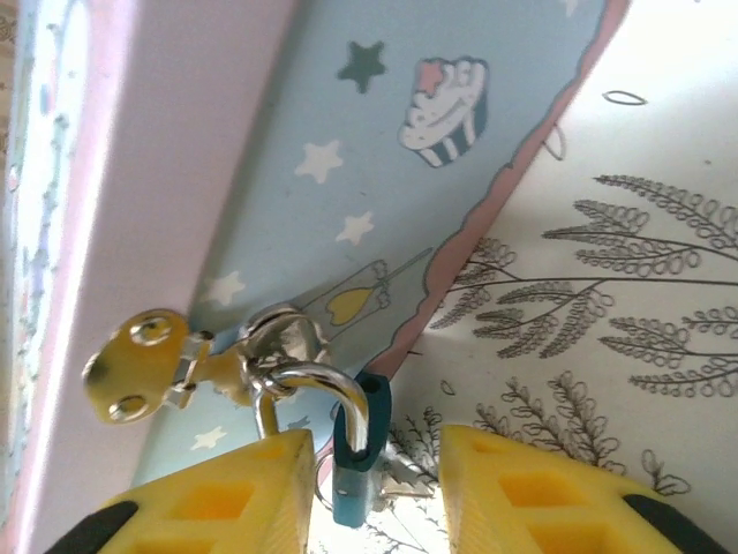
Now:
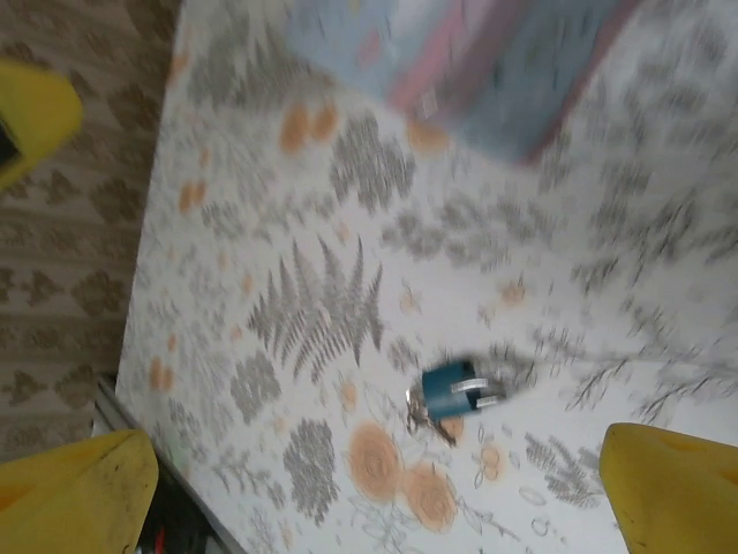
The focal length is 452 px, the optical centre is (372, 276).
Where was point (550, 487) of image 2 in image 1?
out of view
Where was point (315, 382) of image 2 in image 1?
out of view
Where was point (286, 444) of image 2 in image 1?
out of view
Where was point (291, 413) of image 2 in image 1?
out of view
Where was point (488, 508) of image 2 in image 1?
out of view
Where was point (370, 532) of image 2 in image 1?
out of view
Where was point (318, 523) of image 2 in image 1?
out of view
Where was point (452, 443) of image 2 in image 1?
out of view
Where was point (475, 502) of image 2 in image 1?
out of view
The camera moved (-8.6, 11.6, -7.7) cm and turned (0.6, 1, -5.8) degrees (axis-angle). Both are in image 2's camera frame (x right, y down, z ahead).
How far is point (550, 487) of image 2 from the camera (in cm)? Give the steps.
Match in image 1: out of view, so can't triangulate
Depth ≈ 17.8 cm
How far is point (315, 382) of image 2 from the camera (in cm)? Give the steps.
Match in image 1: out of view, so can't triangulate
Depth ≈ 29.5 cm
